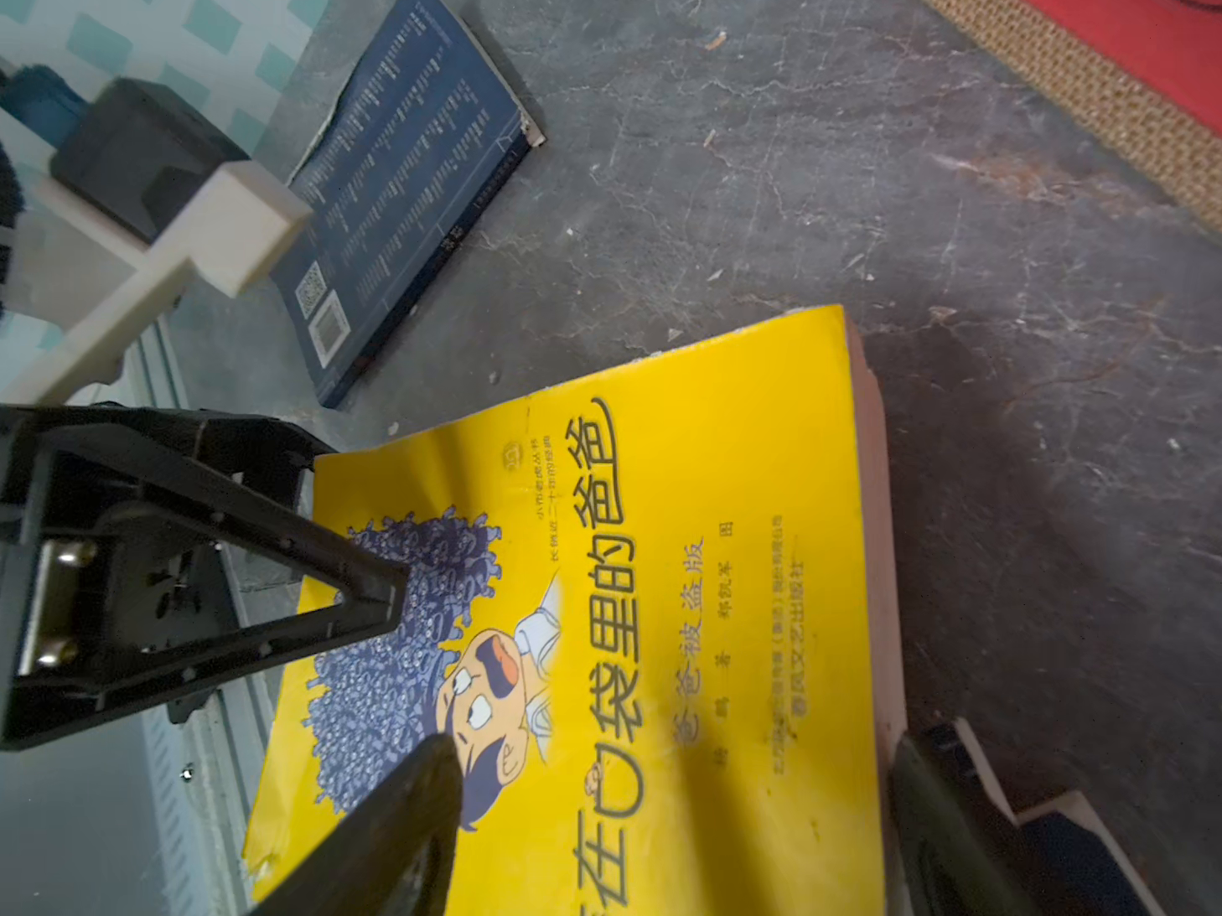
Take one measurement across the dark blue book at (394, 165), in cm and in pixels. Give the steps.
Actual size ≈ 18.5 cm
Edges: (286, 306), (483, 52)
Size in the image = √((483 - 286)² + (306 - 52)²) = 321 px
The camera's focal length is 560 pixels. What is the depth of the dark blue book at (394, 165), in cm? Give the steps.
Distance from the camera = focal length × actual size / size in the image = 560 × 18.5 / 321 = 32.3 cm
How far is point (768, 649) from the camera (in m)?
0.114
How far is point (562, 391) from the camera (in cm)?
15.9
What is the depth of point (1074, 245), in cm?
14.5
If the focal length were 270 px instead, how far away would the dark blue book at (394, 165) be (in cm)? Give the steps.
Distance from the camera = focal length × actual size / size in the image = 270 × 18.5 / 321 = 15.6 cm
